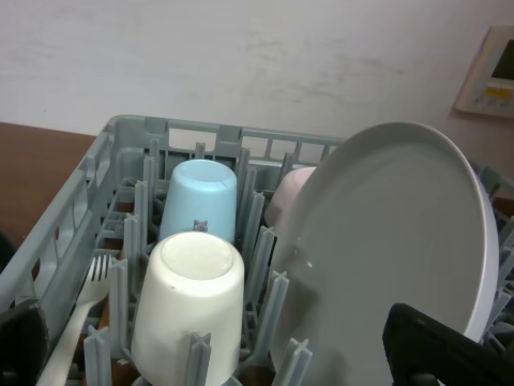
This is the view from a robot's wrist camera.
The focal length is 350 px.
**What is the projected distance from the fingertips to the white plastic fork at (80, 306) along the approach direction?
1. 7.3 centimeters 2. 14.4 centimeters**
2

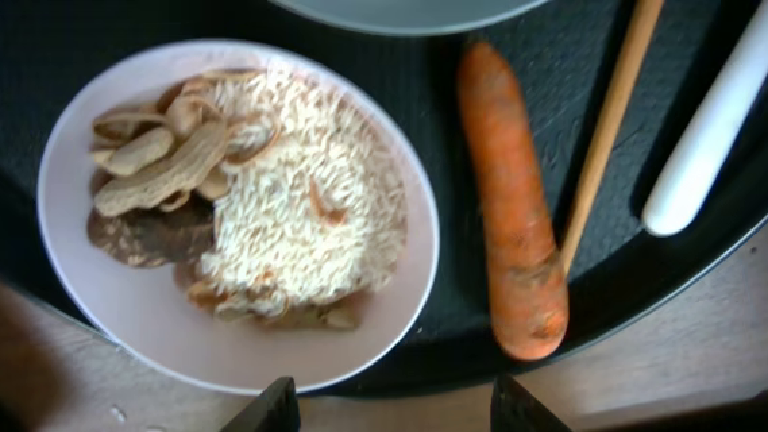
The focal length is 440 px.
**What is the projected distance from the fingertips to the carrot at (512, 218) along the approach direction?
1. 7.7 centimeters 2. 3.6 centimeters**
1

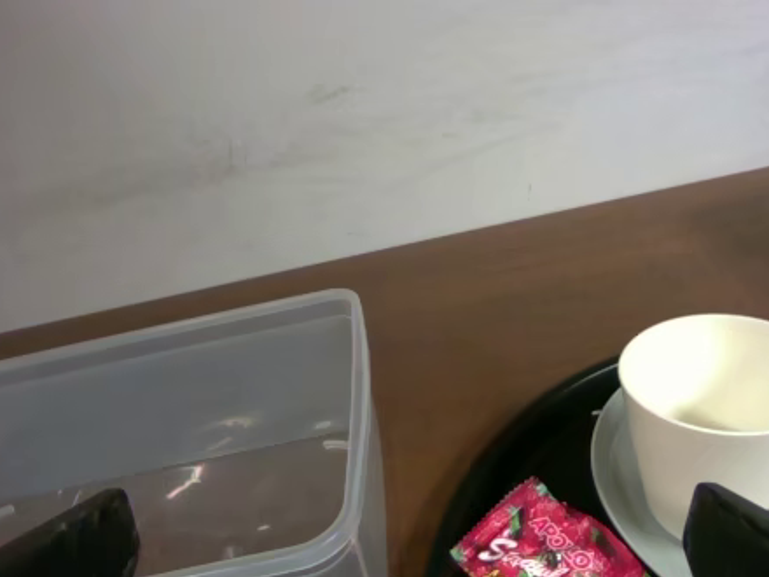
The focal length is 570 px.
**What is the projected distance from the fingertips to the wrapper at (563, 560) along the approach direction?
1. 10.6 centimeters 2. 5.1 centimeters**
1

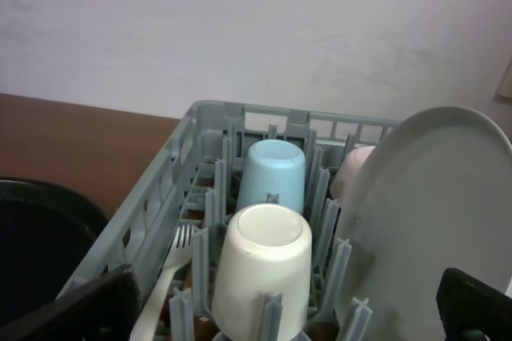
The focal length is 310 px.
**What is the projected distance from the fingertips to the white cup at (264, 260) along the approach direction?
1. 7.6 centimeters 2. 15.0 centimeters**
1

